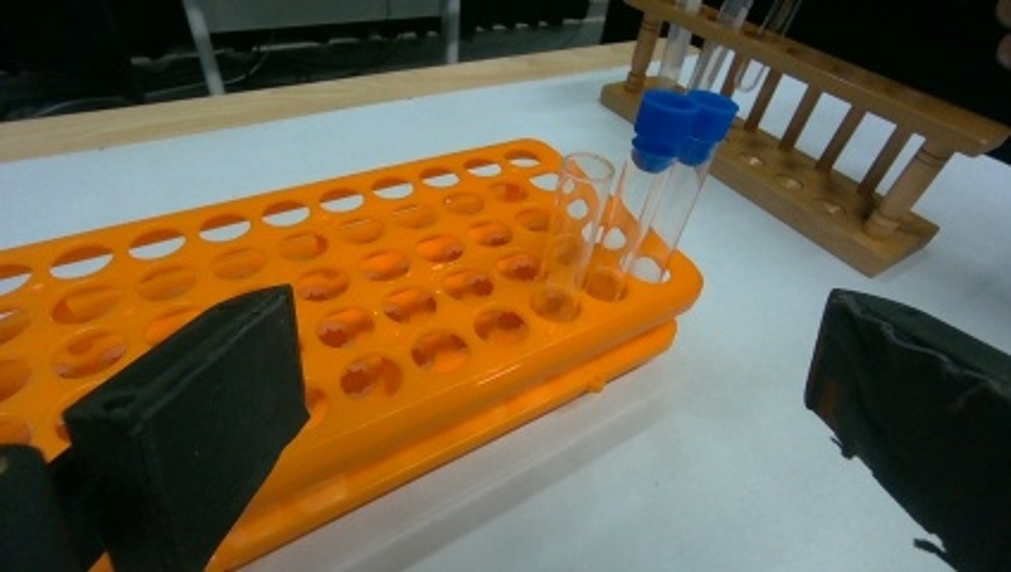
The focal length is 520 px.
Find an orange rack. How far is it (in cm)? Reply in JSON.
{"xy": [401, 244], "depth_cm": 19.6}
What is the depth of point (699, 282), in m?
0.201
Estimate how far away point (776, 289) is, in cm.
27.6
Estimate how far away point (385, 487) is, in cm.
16.1
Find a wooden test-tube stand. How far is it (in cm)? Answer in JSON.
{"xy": [854, 220], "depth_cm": 30.7}
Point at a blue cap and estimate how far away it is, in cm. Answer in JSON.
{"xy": [664, 120], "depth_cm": 14.2}
